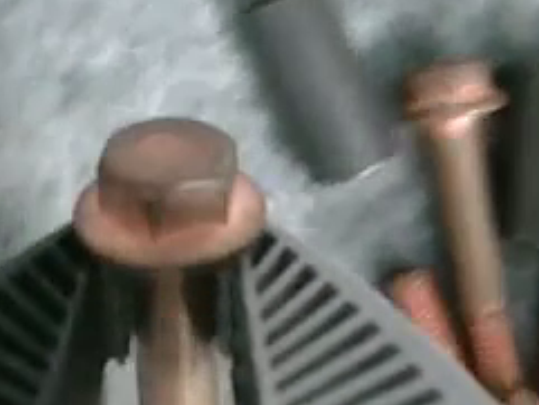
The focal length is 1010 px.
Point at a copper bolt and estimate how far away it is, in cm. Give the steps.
Position in the image: (450, 95)
Edge pixels: (453, 63), (469, 344)
Size in the image = sqrt((469 - 453)**2 + (344 - 63)**2) = 281 px
Real size ~ 5.2 cm
Distance from the camera = focal length * real size / size in the image = 1010 * 5.2 / 281 = 18.7 cm
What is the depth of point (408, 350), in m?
0.097
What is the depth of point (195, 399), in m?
0.120
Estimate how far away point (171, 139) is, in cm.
11.6
